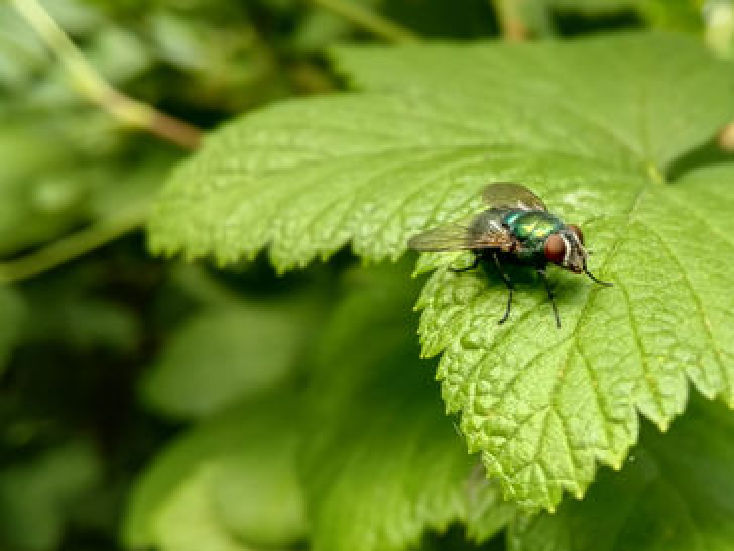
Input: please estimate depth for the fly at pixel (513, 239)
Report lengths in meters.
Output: The camera is 0.061 m from the fly at pixel (513, 239).
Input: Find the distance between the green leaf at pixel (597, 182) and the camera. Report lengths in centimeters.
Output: 6.4 cm from the camera.
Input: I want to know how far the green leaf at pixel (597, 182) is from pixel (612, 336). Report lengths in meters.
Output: About 0.014 m.
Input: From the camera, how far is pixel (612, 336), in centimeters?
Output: It's 5.3 cm away.
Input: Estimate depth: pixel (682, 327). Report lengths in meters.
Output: Looks like 0.053 m.
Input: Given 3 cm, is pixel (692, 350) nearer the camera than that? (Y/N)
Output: N
